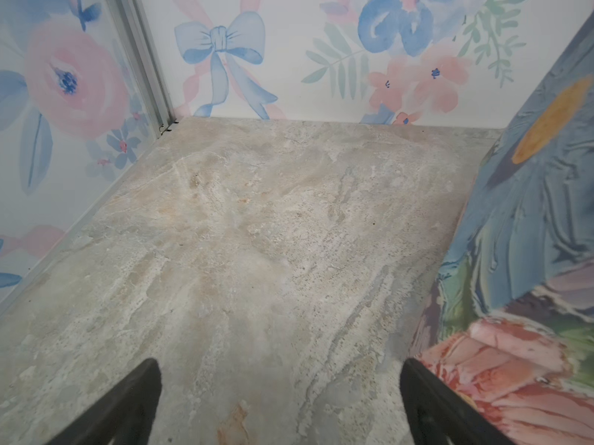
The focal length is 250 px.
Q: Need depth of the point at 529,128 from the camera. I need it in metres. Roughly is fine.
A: approximately 0.16 m
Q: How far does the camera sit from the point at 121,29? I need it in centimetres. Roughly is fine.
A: approximately 35 cm
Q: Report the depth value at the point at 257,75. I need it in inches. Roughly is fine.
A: approximately 16 in
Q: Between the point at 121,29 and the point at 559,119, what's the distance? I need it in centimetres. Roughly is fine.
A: approximately 49 cm
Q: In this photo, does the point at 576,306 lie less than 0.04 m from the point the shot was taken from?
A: nope
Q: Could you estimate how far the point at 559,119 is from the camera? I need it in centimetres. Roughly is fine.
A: approximately 12 cm
